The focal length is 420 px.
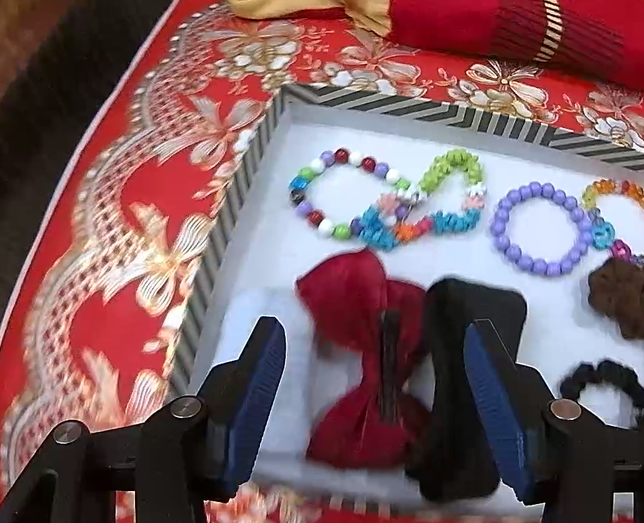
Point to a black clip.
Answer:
[463, 384]

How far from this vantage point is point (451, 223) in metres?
0.236

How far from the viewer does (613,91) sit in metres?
0.284

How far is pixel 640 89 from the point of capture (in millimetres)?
282

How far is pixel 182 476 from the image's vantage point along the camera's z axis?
0.212ft

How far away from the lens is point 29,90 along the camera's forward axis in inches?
12.82

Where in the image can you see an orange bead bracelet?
(626, 207)

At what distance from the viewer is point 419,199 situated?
0.812ft

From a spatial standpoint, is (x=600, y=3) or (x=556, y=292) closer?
(x=556, y=292)

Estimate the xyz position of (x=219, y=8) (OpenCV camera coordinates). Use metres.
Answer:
(-0.111, -0.250, 0.358)

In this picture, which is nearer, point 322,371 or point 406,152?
point 322,371

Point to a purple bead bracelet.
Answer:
[541, 231]

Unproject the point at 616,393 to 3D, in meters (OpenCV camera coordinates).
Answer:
(0.167, 0.082, 0.191)

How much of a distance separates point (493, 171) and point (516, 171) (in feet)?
0.055

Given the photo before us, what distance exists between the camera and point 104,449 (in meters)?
0.076

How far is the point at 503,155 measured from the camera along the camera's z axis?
259 mm

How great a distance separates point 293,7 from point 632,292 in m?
0.355

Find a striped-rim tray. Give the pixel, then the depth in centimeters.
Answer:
(229,220), 22.6 centimeters

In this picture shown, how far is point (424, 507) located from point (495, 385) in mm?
113

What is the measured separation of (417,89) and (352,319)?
0.638 ft

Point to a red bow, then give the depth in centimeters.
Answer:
[372,370], 19.3 centimeters

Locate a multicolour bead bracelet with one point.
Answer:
(334, 197)

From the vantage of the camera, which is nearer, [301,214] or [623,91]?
[301,214]
